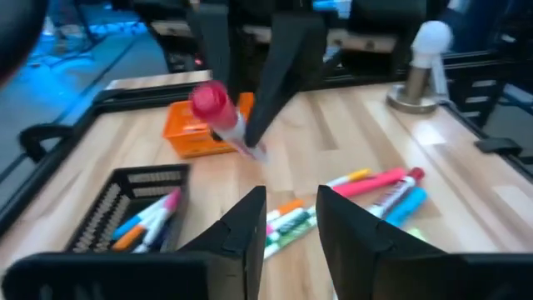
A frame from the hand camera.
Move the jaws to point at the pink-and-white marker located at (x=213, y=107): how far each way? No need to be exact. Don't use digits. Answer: left by thirty-three millimetres; up by thirty-four millimetres
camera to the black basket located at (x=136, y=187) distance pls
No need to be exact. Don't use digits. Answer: three hundred eighty-one millimetres
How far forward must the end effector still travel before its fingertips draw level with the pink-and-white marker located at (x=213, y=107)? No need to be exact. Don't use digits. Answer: sixteen millimetres
